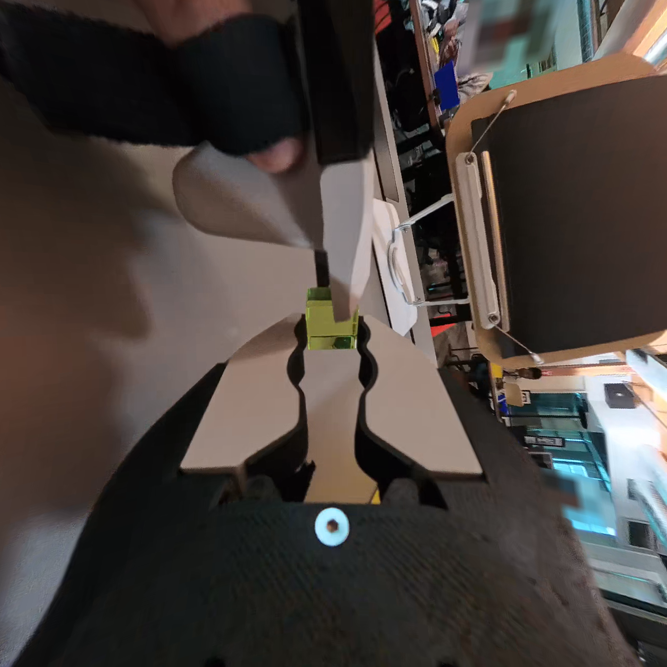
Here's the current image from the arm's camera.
the depth at the spot at (36, 116), in centimetres? Answer: approx. 11.3 cm
Let me know how far beyond the spot at (229, 354) the spot at (632, 30) sits along the viewing direction. Give it in centimetres. Answer: approx. 312.7 cm
Now determine: the spot at (653, 470) or the spot at (623, 135), which is farther from the camera? Answer: the spot at (653, 470)
Tell me the distance between the camera and the spot at (604, 27). Give it in centimetres. Answer: approx. 450.4 cm
If I'm looking through this camera, how far away is the spot at (583, 162), in centimetres? Answer: approx. 32.1 cm
Let me check the distance from the spot at (36, 116) to the spot at (632, 30). Give it in centimetres. Answer: approx. 597.2 cm
How distant is the spot at (229, 354) from the spot at (583, 162), in centimetres? Answer: approx. 43.4 cm
The spot at (604, 27) is how far from the spot at (653, 470), in centimetres? Answer: approx. 745.8 cm
